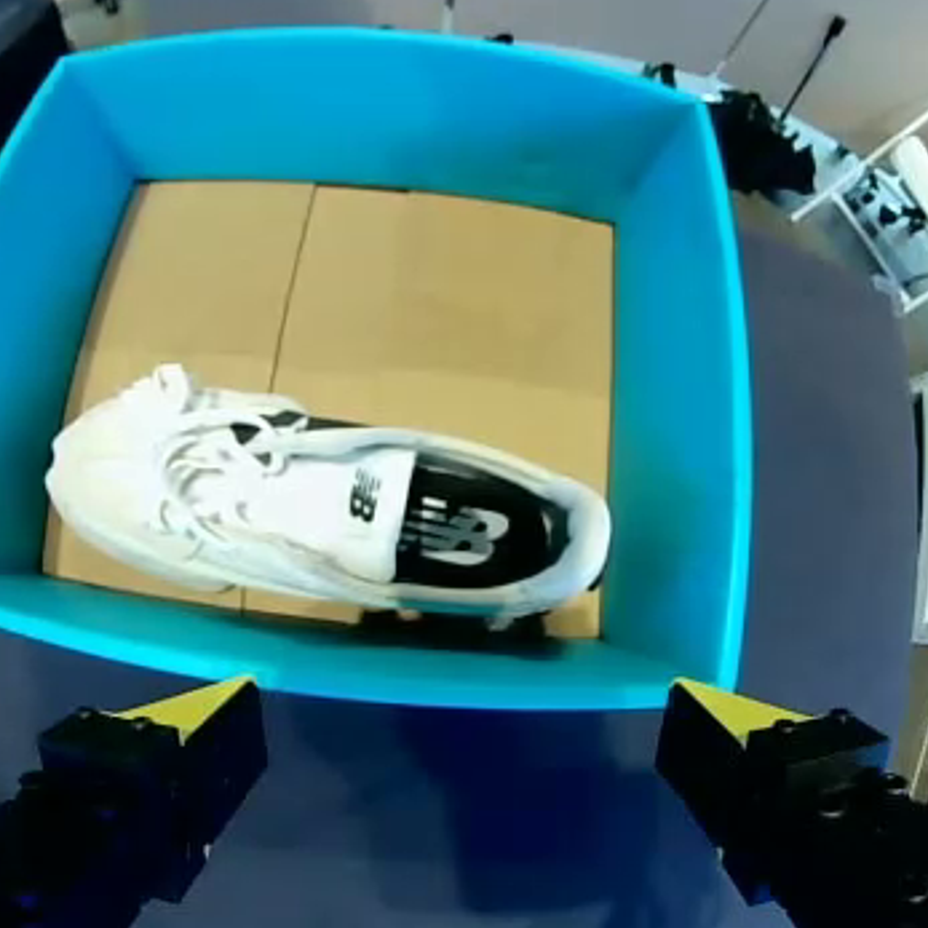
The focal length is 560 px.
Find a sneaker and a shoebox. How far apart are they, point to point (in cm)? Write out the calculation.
Sneaker: pixel (209, 488), depth: about 22.5 cm
Shoebox: pixel (485, 132), depth: about 28.6 cm
Gap in the image plane: about 24.2 cm
Depth gap = 28.6 - 22.5 = 6.1 cm
Total distance = sqrt(gap in the image plane^2 + depth gap^2) = sqrt(24.2^2 + 6.1^2) = 25.0 cm
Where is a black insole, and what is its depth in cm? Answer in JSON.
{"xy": [477, 533], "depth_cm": 27.5}
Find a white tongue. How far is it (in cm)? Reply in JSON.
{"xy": [330, 506], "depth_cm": 21.7}
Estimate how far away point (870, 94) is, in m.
1.102
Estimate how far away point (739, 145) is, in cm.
128.7
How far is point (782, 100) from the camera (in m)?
1.294
